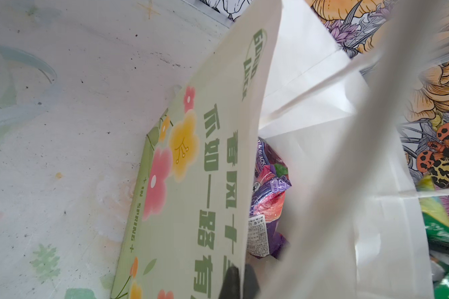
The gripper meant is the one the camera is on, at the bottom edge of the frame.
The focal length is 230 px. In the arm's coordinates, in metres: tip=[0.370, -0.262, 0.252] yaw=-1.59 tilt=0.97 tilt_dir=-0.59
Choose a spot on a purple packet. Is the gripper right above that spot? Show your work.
Purple packet: at (270, 194)
Spot straight below the gripper: (181, 266)
Gap right in the image ~ 0.092 m
Gap up in the image ~ 0.049 m
Image right, in the arm's axes = (cos(yaw), sin(yaw)) = (cos(-1.59), sin(-1.59)) = (-0.019, -1.000)
Image up, in the arm's axes = (-sin(yaw), cos(yaw)) = (1.000, -0.019)
Move = gap right * image right + gap up * image up = 0.092 * (-0.019, -1.000) + 0.049 * (1.000, -0.019) = (0.047, -0.093) m
Goal = tip + move = (0.370, -0.262) + (0.047, -0.093) = (0.417, -0.355) m
Distance to move = sqrt(0.047**2 + (-0.093)**2) = 0.104 m
Lined up (within 0.02 m)? 0.104 >= 0.02, so no
